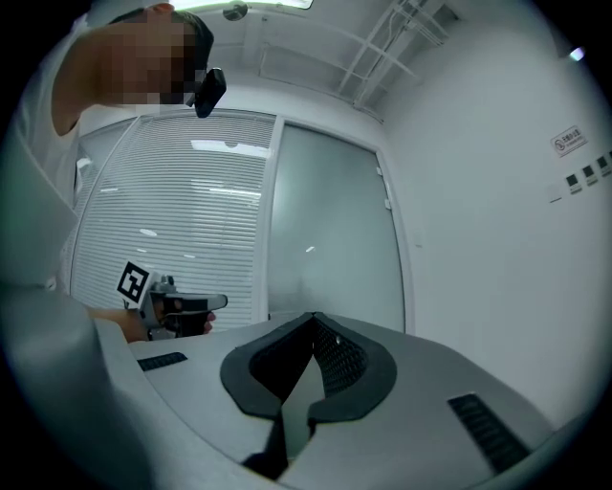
[request] What's the distance from my viewpoint to pixel (181, 224)?
[reply] 54.5 cm
[request] Could you tell me how far apart the point seen at (336, 230) and pixel (181, 298) really are?
[reply] 76.9 cm
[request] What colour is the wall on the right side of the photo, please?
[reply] White
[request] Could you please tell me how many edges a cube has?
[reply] A cube has twelve edges.
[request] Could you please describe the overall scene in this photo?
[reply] This wide-angle view shows an indoor room with white walls, a frosted glass panel and a glass section covered by blinds. A person with a blurred face leans in from the left, with a device bearing a black-and-white marker at their hand. A smooth grey surface with a dark-rimmed opening fills the foreground.
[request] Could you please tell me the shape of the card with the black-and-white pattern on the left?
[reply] The card is square.
[request] closer to camera: pixel (225, 278) or pixel (209, 130)?
[reply] pixel (225, 278)
[request] So how far away from us is the point seen at (336, 230) in this picture?
[reply] 83.1 cm
